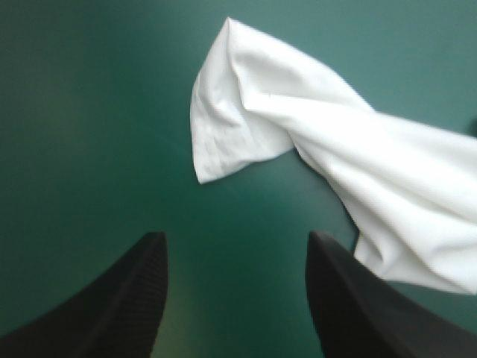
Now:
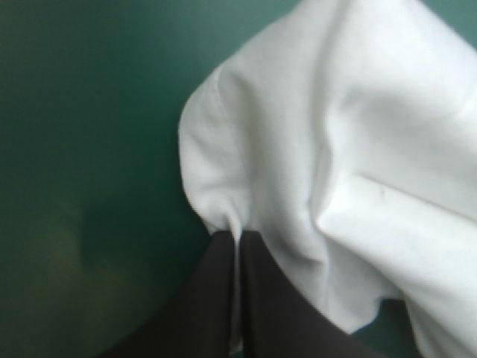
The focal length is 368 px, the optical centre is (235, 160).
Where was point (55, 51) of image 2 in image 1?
[148, 73]
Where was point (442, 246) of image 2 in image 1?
[292, 106]
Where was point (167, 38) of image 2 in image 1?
[188, 60]
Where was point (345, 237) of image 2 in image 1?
[258, 111]
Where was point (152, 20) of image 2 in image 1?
[182, 55]
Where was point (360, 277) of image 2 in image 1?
[272, 132]
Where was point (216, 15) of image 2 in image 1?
[205, 49]
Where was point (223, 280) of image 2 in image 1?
on the gripper
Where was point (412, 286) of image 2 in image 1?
[284, 122]
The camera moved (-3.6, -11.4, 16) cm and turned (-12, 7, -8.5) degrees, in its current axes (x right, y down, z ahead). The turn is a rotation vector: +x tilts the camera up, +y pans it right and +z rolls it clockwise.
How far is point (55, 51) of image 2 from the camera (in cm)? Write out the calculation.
Match in image 1: (148, 73)
Lens distortion: small
With the camera's turn undone = (148, 73) rotated by (12, -7, 8.5) degrees = (111, -36)
Disparity in y = -36 - 51 = -87 px
Pixels from centre = -36 - 160 = -196 px
Depth = (focal length * move down - pixels from centre * move ahead) / disparity = (368 * (-11.4) - (-196) * 16) / (-87) = (-4195.2 - (-3136)) / (-87) = -1059.2 / (-87) = 12.2 cm
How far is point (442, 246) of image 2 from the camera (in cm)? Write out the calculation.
Match in image 1: (292, 106)
Lens distortion: small
With the camera's turn undone = (292, 106) rotated by (12, -7, 8.5) degrees = (262, 31)
Disparity in y = 31 - 246 = -215 px
Pixels from centre = 31 - 160 = -129 px
Depth = (focal length * move down - pixels from centre * move ahead) / disparity = (368 * (-11.4) - (-129) * 16) / (-215) = (-4195.2 - (-2064)) / (-215) = -2131.2 / (-215) = 9.9 cm
